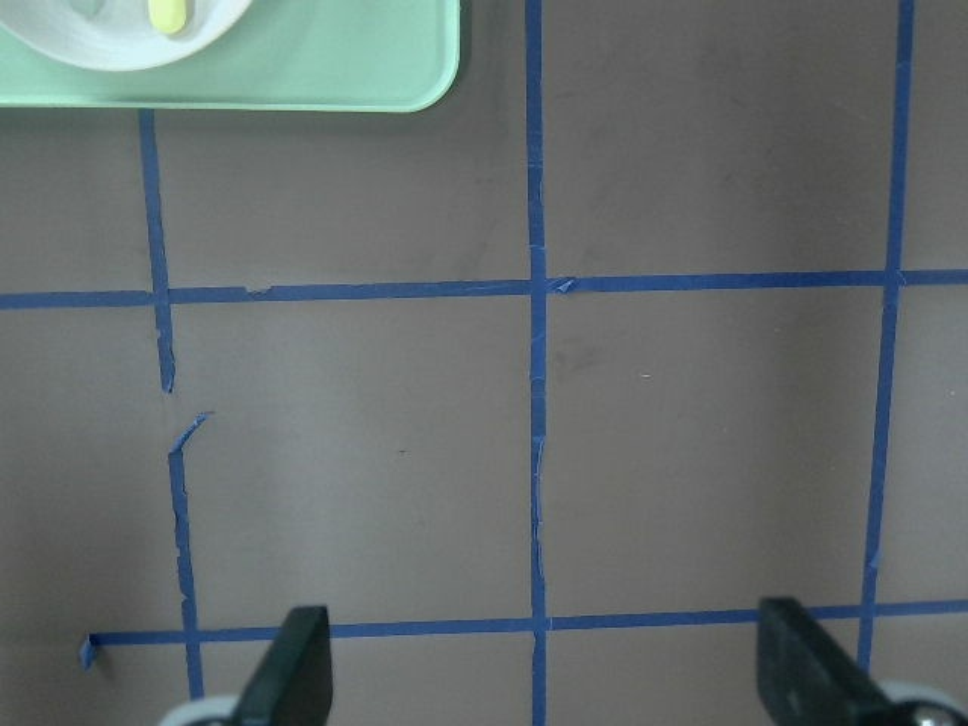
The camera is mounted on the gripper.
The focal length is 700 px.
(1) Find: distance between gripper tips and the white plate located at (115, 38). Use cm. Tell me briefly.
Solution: 43.7 cm away.
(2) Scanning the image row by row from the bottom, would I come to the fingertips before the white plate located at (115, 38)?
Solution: Yes.
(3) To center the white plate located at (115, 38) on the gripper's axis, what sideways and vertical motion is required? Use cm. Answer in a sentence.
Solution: You'd move 24.0 cm left and 22.7 cm up.
